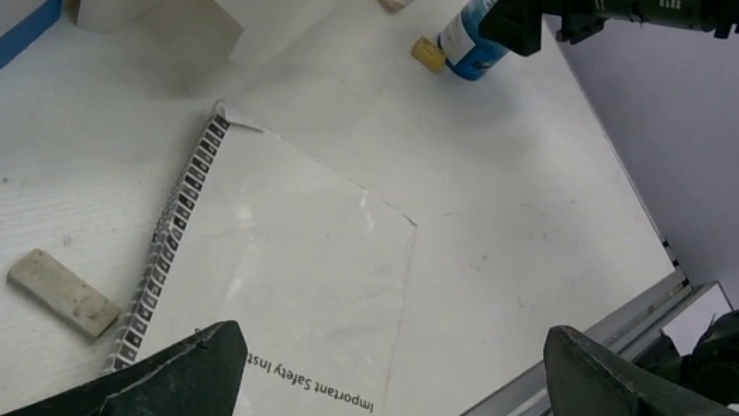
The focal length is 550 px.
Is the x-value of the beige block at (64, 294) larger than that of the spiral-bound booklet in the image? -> No
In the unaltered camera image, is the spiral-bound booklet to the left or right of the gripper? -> Left
